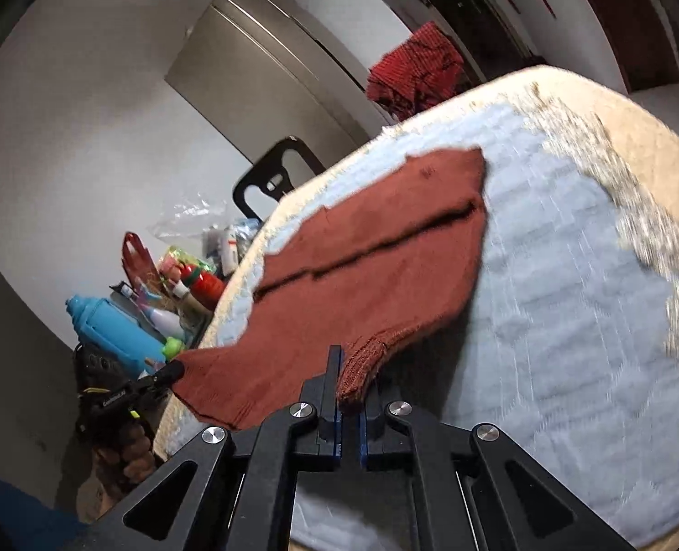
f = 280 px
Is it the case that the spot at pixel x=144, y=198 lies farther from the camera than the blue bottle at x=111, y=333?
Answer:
yes
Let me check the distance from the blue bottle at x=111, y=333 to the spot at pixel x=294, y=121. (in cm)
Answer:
118.1
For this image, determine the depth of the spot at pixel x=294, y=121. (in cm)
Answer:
121.3
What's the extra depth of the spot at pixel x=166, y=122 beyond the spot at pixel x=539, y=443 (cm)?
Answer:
99.9
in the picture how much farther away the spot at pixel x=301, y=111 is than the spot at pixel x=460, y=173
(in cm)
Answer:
89.9
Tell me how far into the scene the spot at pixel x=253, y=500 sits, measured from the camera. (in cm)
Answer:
4.3
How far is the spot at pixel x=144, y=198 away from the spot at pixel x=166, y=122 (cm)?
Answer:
47.5
